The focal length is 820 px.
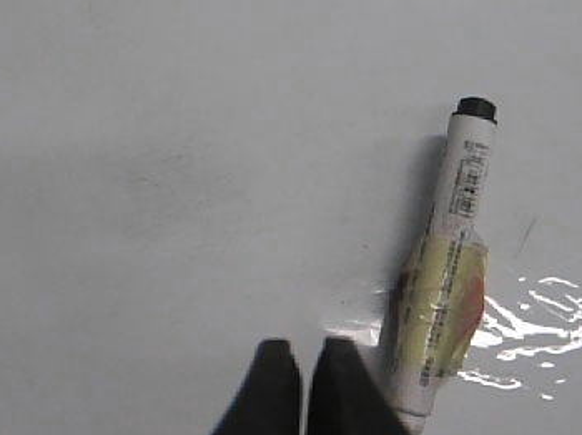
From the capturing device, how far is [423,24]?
0.290 meters

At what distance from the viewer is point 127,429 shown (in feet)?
0.929

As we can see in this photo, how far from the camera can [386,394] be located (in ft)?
0.940

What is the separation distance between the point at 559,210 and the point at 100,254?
0.531 feet

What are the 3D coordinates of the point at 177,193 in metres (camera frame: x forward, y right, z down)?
(0.286, -0.040, -0.008)

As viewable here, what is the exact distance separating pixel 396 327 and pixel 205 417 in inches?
2.84

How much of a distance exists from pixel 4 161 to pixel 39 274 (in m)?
0.040

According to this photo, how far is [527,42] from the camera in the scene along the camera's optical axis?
29.2cm

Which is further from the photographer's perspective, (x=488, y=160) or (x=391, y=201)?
(x=391, y=201)

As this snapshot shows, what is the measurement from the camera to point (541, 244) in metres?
0.291

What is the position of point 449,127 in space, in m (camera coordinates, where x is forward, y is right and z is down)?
(0.269, 0.053, -0.030)

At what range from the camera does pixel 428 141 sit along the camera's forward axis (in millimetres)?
290

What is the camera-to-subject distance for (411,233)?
0.948ft

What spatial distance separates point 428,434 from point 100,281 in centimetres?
12.4

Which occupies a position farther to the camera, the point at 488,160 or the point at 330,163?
the point at 330,163

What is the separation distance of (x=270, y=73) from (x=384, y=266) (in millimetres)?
79

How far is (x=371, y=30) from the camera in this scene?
0.290 m

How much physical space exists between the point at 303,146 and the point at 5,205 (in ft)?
0.340

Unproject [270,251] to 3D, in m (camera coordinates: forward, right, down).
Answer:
(0.287, -0.007, 0.012)

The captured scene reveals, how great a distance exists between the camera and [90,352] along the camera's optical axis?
28.3 centimetres
